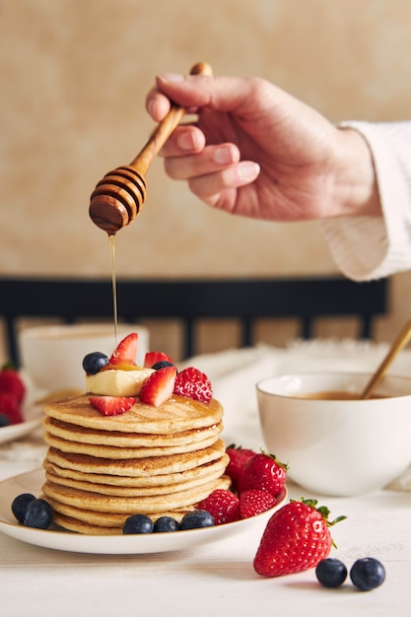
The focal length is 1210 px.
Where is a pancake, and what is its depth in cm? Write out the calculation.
Location: (131, 502)
Opposite edges: (46, 498), (228, 486)
Span in pixels = √((228 − 46)² + (498 − 486)²) = 182 px
Actual span ≈ 9.6 cm
Distance from the camera = focal length × actual span / span in pixels = 1210 × 9.6 / 182 = 63.8 cm
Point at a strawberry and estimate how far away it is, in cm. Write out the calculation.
Location: (295, 539)
Opposite edges: (258, 573), (327, 508)
Span in pixels = √((327 − 258)² + (573 − 508)²) = 95 px
Actual span ≈ 4.7 cm
Distance from the camera = focal length × actual span / span in pixels = 1210 × 4.7 / 95 = 59.9 cm
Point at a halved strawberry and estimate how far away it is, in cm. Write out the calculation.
Location: (111, 404)
Opposite edges: (91, 404), (133, 404)
Span in pixels = 133 − 91 = 42 px
Actual span ≈ 2.3 cm
Distance from the camera = focal length × actual span / span in pixels = 1210 × 2.3 / 42 = 66.3 cm
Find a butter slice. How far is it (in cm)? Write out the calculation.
Location: (116, 382)
Opposite edges: (86, 385), (153, 372)
Span in pixels = √((153 − 86)² + (385 − 372)²) = 68 px
Actual span ≈ 3.8 cm
Distance from the camera = focal length × actual span / span in pixels = 1210 × 3.8 / 68 = 67.6 cm
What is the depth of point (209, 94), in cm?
93.6
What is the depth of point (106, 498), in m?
0.641
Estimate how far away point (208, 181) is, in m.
0.984
